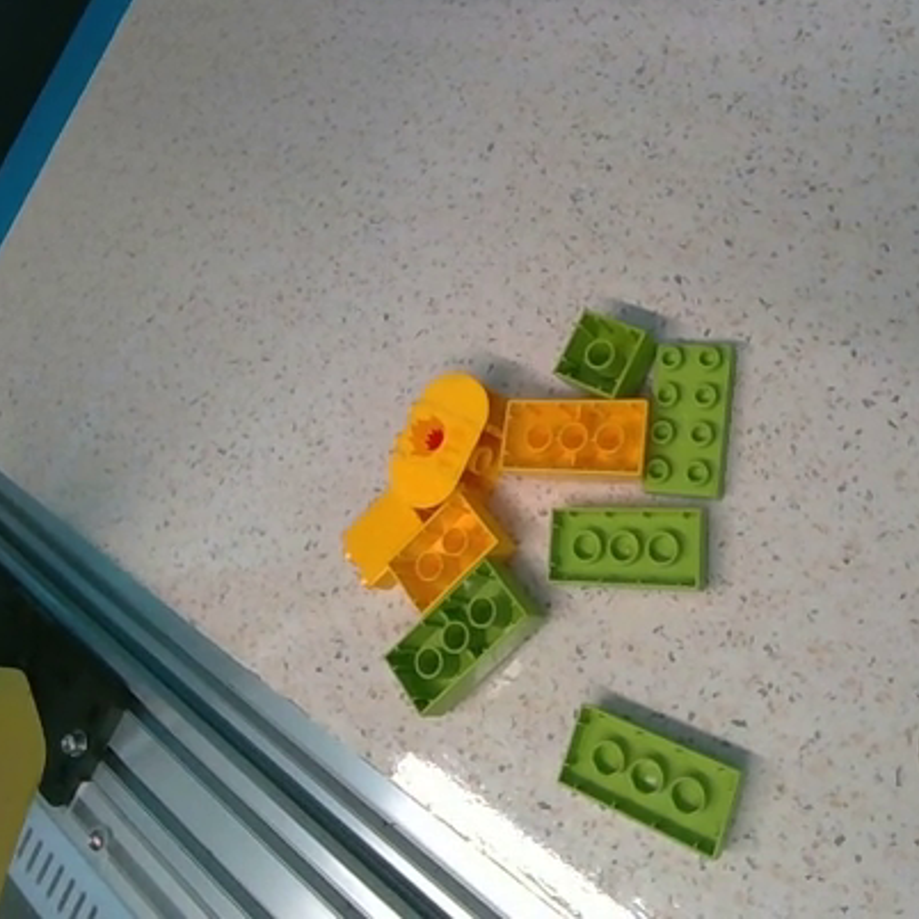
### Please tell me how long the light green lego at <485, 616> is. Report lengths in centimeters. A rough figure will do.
close to 7 centimeters

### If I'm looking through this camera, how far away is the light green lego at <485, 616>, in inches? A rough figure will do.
About 15 inches from the camera.

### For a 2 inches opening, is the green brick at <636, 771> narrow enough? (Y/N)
Y

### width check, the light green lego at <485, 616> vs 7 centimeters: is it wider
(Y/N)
N

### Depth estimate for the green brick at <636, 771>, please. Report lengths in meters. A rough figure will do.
I'd say 0.33 meters.

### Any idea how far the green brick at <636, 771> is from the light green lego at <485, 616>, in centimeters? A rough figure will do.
Around 9 centimeters.

